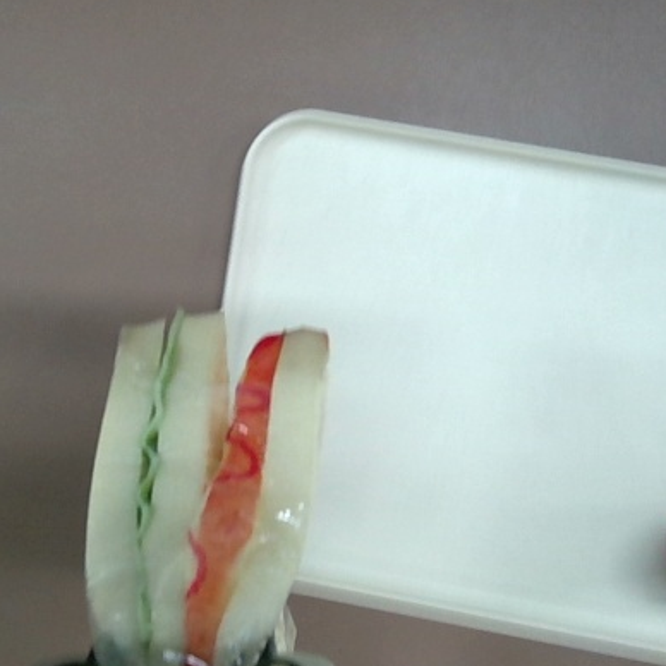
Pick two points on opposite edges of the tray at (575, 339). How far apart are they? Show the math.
Physical size: about 27.4 cm
Edge pixels: (486, 629), (565, 153)
Apparent size = sqrt((565 - 486)^2 + (629 - 153)^2) = 483 px
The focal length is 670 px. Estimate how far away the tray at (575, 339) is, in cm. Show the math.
Depth = focal length * physical size / apparent size = 670 * 27.4 / 483 = 38.0 cm
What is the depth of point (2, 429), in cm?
40.2
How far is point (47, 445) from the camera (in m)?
0.401
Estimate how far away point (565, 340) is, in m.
0.360
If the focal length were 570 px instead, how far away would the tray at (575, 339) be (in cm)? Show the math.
Depth = focal length * physical size / apparent size = 570 * 27.4 / 483 = 32.3 cm
